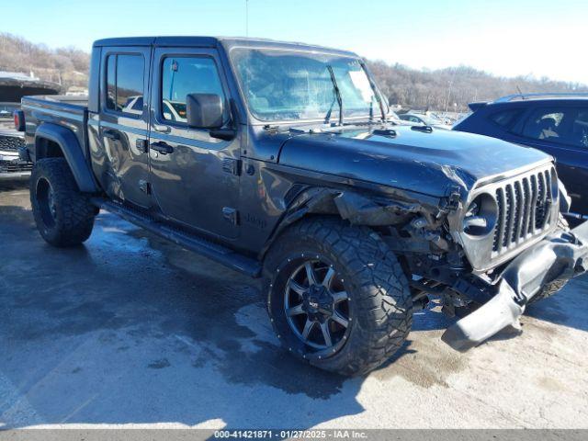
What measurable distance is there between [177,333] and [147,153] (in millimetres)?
1542

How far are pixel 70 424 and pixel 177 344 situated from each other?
36.5 inches

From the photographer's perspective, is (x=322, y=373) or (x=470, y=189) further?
(x=322, y=373)

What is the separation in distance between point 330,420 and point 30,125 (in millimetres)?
5063

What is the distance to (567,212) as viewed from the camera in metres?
3.93

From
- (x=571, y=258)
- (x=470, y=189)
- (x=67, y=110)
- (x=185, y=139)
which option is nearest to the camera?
(x=470, y=189)

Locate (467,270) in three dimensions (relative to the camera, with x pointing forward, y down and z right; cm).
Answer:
(274, 28, 96)

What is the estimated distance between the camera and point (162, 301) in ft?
13.6

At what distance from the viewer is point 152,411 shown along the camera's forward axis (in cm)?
275

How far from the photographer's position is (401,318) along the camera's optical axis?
278 centimetres

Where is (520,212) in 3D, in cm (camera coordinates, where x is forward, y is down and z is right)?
(309, -5, 141)

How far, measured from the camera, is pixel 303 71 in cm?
381

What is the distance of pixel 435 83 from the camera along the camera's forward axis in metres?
34.0

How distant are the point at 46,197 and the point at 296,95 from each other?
3.43 m

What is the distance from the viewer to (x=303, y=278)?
326 centimetres

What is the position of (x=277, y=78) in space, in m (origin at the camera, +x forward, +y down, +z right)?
(3.64, -1.05, -0.12)

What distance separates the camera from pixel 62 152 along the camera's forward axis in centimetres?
549

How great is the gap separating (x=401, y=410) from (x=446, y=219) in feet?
3.73

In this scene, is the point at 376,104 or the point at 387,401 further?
the point at 376,104

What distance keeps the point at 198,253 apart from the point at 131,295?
2.94 ft

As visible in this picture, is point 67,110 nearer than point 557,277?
No

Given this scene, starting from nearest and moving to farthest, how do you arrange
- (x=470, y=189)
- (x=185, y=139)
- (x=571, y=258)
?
(x=470, y=189) → (x=571, y=258) → (x=185, y=139)

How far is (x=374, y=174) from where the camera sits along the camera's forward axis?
277 cm
